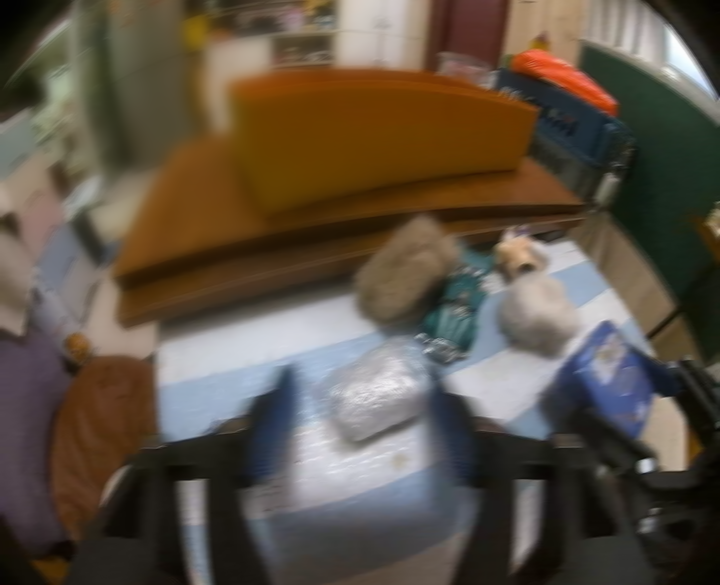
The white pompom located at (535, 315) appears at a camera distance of 5 inches.
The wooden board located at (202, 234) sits 5 inches from the camera.
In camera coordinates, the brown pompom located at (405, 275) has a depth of 5 inches.
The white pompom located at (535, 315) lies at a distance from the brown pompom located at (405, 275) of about 3 inches.
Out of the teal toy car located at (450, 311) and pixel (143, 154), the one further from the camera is pixel (143, 154).
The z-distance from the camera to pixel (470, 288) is 5 inches.
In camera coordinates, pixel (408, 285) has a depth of 5 inches.
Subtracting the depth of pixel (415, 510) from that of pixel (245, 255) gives 2 inches.
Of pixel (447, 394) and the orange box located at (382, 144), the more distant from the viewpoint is the orange box located at (382, 144).
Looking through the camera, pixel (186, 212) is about 6 inches away.
